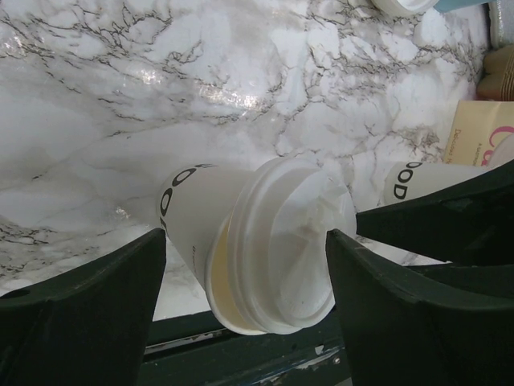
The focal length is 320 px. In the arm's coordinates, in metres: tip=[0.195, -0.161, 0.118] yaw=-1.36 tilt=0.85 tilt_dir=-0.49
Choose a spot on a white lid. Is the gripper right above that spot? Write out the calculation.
White lid: at (287, 205)
Spot straight below the gripper: (245, 236)
Gap right in the picture ≈ 0.012 m
Gap up in the picture ≈ 0.017 m
Picture right, in the arm's axes = (cos(yaw), sin(yaw)) = (cos(-1.36), sin(-1.36)) = (0.209, -0.978)
Picture up, in the arm's axes = (-sin(yaw), cos(yaw)) = (0.978, 0.209)
Move = gap right × picture right + gap up × picture up = 0.012 × (0.209, -0.978) + 0.017 × (0.978, 0.209) = (0.019, -0.008) m
Target = tip + move = (0.195, -0.161) + (0.019, -0.008) = (0.214, -0.169) m
Distance to move = √(0.019² + (-0.008)²) = 0.021 m
Lined up (within 0.02 m)? 0.021 ≥ 0.02, so no
